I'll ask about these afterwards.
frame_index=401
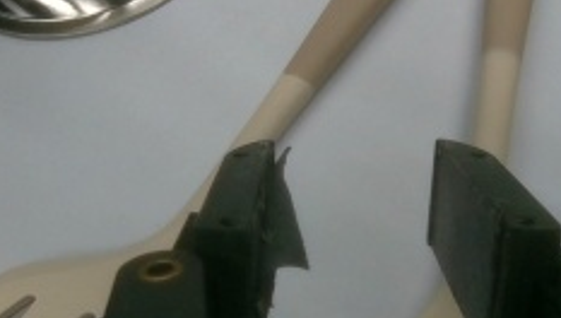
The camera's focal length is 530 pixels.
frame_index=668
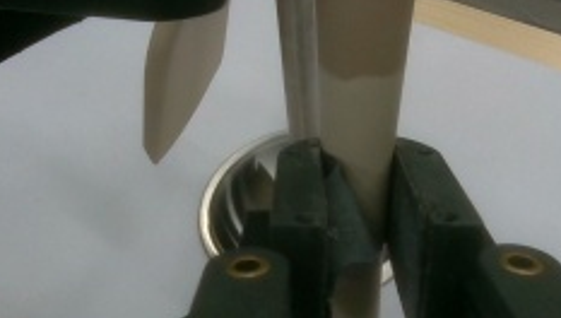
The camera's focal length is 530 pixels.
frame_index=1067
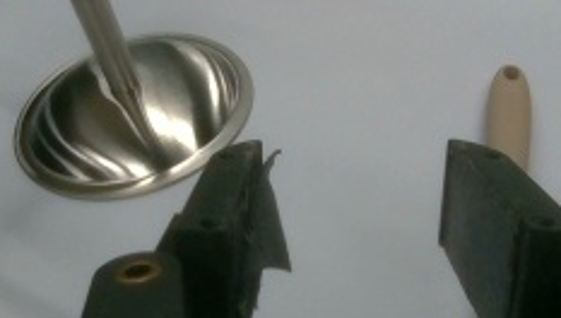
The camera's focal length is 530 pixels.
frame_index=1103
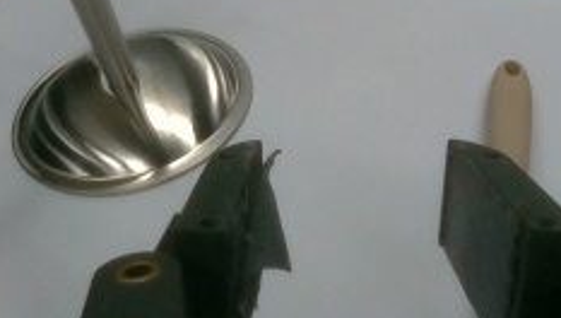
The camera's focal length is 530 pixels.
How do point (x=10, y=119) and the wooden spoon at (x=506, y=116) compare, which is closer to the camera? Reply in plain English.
That would be the wooden spoon at (x=506, y=116).
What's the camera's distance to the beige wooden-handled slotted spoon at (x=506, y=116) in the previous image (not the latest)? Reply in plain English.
The beige wooden-handled slotted spoon at (x=506, y=116) in the previous image (not the latest) sits about 27 centimeters away.
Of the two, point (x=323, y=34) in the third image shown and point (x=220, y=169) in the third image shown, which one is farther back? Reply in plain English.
Probably point (x=323, y=34) in the third image shown.
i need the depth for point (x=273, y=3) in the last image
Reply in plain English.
It's 39 centimeters away.
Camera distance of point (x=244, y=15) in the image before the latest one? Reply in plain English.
Roughly 39 centimeters from the viewpoint.
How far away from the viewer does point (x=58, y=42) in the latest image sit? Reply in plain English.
About 38 centimeters from the camera.
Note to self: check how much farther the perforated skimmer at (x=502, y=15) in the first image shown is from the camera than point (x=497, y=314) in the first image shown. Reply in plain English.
by 13 centimeters
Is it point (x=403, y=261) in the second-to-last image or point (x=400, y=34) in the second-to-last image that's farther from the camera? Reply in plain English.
Farther: point (x=400, y=34) in the second-to-last image
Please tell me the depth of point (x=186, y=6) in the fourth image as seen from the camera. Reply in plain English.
The camera is 40 centimeters from point (x=186, y=6) in the fourth image.
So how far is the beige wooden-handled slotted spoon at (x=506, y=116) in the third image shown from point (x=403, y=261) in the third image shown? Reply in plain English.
Roughly 10 centimeters.
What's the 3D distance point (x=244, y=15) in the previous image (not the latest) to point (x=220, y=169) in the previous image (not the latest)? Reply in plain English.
Roughly 31 centimeters.
